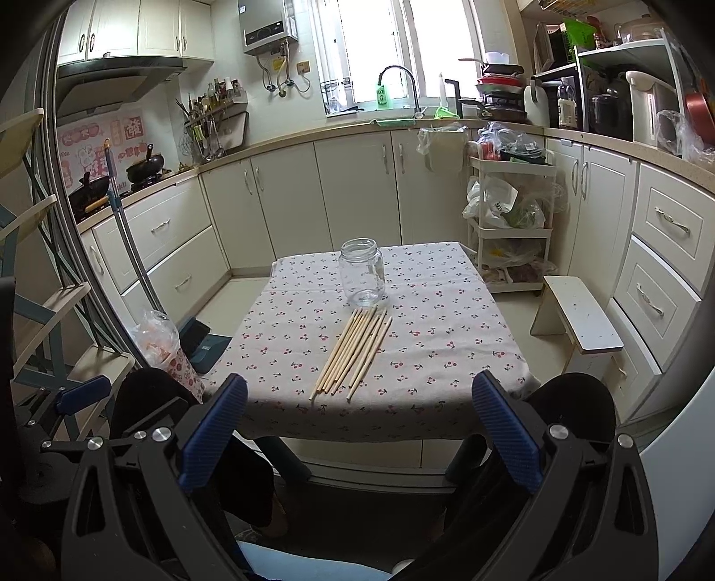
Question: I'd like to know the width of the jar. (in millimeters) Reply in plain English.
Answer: The breadth of the jar is about 83 millimetres.

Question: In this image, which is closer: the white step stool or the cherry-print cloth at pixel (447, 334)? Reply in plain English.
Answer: Between the white step stool and the cherry-print cloth at pixel (447, 334), the one more in the foreground is the cherry-print cloth.

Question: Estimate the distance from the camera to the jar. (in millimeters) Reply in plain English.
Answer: The distance between the lens and the jar is 495 millimetres.

